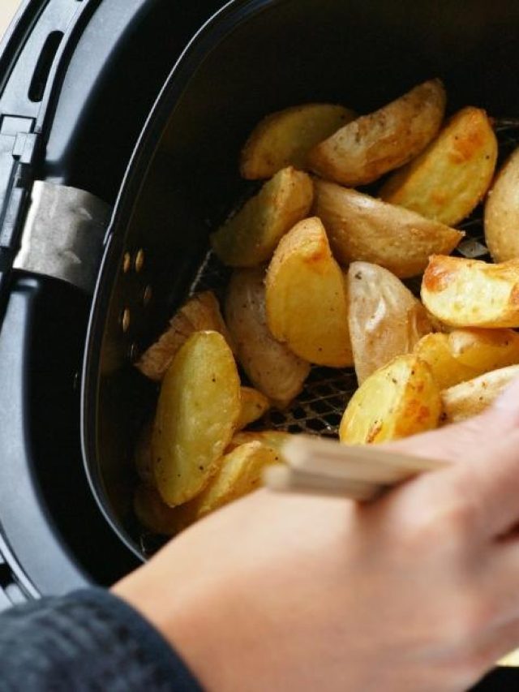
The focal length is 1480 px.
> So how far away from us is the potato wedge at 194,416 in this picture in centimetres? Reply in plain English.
57.9 cm.
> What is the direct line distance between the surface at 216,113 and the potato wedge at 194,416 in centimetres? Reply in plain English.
That's roughly 14.3 cm.
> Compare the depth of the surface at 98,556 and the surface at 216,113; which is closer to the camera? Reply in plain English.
Going with the surface at 98,556.
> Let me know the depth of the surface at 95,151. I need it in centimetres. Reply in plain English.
Around 59.5 cm.
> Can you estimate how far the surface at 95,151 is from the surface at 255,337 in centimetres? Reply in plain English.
Close to 10.4 cm.
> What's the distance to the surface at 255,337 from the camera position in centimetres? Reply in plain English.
Maybe 62.6 cm.
